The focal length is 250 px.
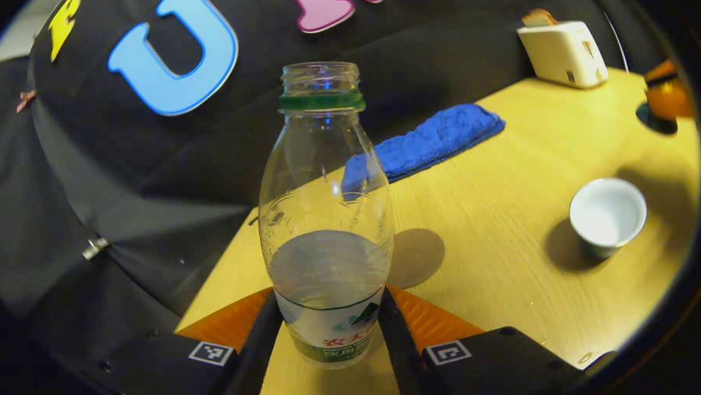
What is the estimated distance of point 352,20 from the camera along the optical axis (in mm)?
366

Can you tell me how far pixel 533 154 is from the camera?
288 millimetres

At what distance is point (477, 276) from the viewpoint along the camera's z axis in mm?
196

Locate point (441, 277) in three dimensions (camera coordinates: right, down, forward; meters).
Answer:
(0.086, 0.087, 0.217)

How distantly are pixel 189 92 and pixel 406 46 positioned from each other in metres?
0.465

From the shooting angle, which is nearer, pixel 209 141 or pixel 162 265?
pixel 209 141

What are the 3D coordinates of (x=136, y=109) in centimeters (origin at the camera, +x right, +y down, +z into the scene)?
(-51.3, -22.6, 40.0)

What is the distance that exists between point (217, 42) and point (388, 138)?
44.4cm

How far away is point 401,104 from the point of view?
1.668 feet

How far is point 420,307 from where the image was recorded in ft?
0.372

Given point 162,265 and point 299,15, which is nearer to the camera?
point 299,15

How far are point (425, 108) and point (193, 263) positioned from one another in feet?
2.706

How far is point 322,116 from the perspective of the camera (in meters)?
0.081

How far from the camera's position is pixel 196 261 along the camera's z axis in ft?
2.164

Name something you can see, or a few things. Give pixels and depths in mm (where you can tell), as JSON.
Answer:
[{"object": "round brown coaster", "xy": [415, 257], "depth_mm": 255}, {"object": "white-lined teacup", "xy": [605, 214]}]

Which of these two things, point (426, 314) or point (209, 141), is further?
point (209, 141)

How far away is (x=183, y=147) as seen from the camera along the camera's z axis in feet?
1.614

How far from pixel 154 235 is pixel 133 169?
0.775ft
